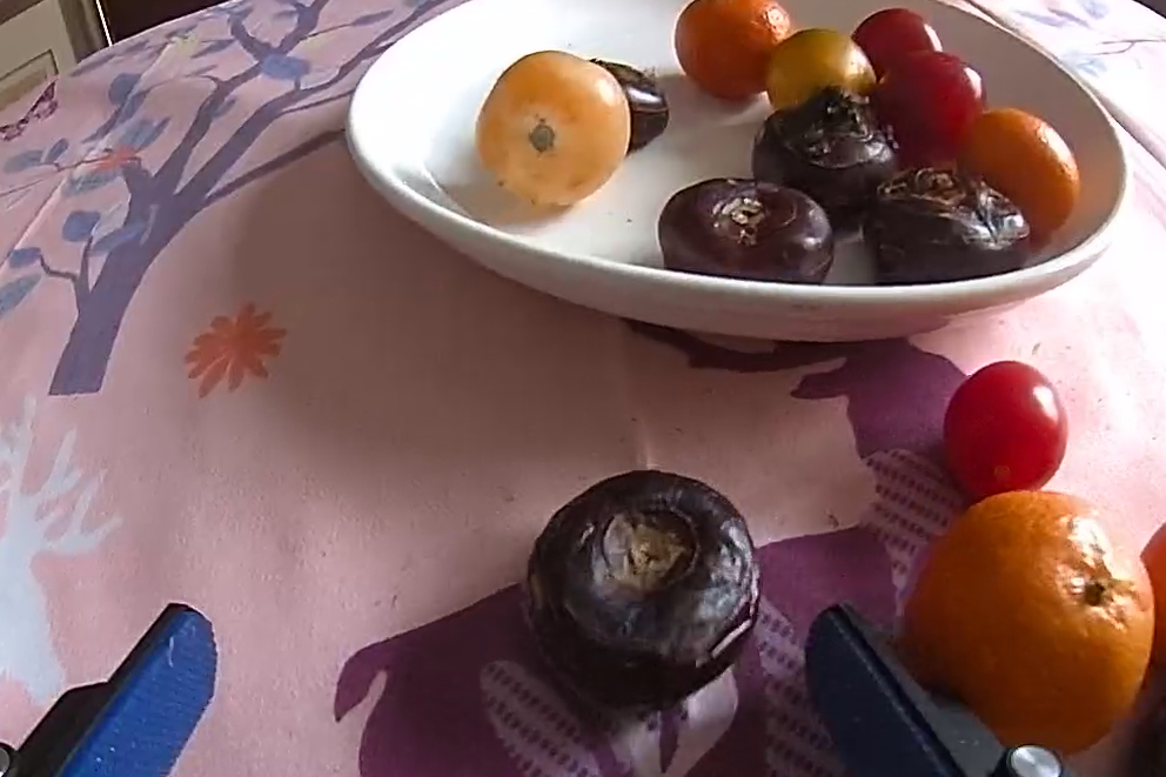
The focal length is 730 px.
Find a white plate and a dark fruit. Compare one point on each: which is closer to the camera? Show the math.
White plate: at (415, 101), depth ≈ 23.2 cm
Dark fruit: at (644, 574), depth ≈ 10.9 cm
Compare the depths: 10.9 < 23.2
Answer: dark fruit
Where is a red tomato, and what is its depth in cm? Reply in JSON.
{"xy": [1003, 430], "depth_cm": 11.7}
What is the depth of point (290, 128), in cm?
28.6
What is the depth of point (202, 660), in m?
0.105
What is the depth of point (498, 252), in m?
0.147
